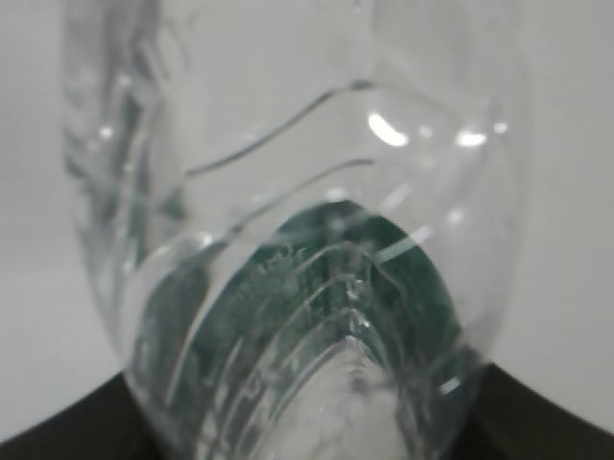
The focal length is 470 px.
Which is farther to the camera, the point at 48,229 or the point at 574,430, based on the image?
the point at 48,229

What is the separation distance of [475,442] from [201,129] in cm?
28.9

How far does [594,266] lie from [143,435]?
16.01 inches

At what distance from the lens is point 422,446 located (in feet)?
0.301

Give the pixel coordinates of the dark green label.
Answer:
(336, 279)

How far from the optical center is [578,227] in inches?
14.95

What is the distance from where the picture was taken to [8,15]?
9.46 inches

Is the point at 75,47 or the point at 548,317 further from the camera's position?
the point at 548,317

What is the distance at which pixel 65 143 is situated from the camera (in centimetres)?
28.7

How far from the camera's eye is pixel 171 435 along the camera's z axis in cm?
7.8

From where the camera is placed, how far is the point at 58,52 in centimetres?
27.0

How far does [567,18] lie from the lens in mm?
366

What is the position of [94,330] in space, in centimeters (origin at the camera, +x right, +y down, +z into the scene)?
(-16.1, 8.8, 35.5)

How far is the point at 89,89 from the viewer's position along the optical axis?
0.289 metres

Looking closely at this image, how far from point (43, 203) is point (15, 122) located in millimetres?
53

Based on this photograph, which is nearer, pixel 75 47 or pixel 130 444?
pixel 130 444

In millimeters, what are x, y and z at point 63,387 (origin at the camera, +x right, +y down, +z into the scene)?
(-177, 127, 344)

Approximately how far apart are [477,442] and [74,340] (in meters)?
0.344
